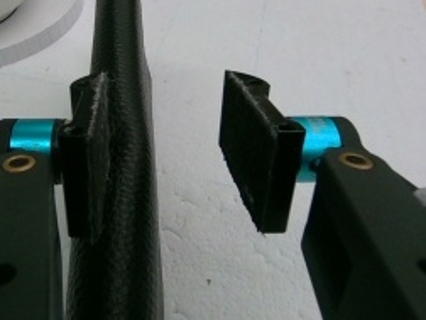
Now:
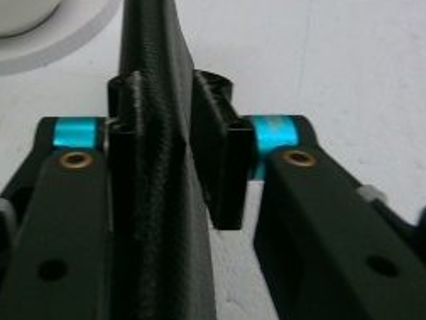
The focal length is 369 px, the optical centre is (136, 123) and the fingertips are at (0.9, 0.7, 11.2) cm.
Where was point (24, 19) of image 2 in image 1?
out of view
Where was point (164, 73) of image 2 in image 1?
[134, 78]
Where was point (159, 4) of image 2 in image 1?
[132, 17]
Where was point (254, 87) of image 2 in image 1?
[207, 105]
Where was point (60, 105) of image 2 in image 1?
[12, 109]
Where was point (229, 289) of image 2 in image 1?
[177, 300]
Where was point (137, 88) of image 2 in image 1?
[98, 90]
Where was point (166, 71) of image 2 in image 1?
[136, 77]
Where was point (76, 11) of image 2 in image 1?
[36, 15]
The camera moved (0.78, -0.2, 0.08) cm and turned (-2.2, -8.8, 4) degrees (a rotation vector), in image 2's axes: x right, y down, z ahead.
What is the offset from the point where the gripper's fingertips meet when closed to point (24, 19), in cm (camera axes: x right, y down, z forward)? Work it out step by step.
Same point in image 1: out of view, so can't triangulate
Estimated depth ~ 27.6 cm
Right of the camera = (x - centre x) * depth / focal length = (24 - 136) * 27.6 / 369 = -8.4 cm
Down from the camera = (y - centre y) * depth / focal length = (19 - 123) * 27.6 / 369 = -7.8 cm
Offset = (right, down, depth) - fingertips = (-8.4, -7.8, 27.6) - (0.9, 0.7, 11.2) = (-9.3, -8.5, 16.4) cm
Between the fingers? no
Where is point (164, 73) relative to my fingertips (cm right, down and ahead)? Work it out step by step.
Same point in image 1: (134, 78)
Lens distortion: small
Without the rotation = (134, 78) rotated by (2.2, 8.8, -4) degrees = (187, 61)
Shift in x = 187 - 164 = 23 px
Pixels from centre = 187 - 136 = 51 px
Depth = (focal length * move right - pixels from centre * move ahead) / shift = (369 * 0.78 - 51 * 0.08) / 23 = (287.82 - 4.08) / 23 = 283.74 / 23 = 12.3 cm
Right of the camera = (x - centre x) * depth / focal length = (164 - 136) * 12.3 / 369 = 0.9 cm
Down from the camera = (y - centre y) * depth / focal length = (73 - 123) * 12.3 / 369 = -1.7 cm
Offset = (right, down, depth) - fingertips = (0.9, -1.7, 12.3) - (0.9, 0.7, 11.2) = (0.0, -2.4, 1.1) cm
Between the fingers? no
